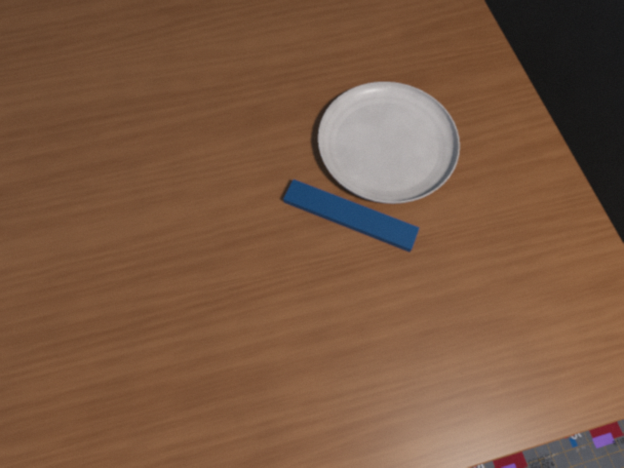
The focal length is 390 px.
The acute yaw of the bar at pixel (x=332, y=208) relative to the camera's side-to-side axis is 23 deg.
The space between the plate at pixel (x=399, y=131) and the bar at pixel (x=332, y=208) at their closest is 1.0 cm.
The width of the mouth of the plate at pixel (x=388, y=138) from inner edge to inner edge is 20.4 cm.
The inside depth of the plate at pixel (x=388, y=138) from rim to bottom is 1.7 cm.
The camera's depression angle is 70 deg.
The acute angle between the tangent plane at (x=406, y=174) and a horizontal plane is 0 deg.
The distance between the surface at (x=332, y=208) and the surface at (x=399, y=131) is 16.9 cm.
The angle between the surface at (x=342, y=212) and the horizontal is 0 deg.
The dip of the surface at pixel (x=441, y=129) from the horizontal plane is 20 deg.
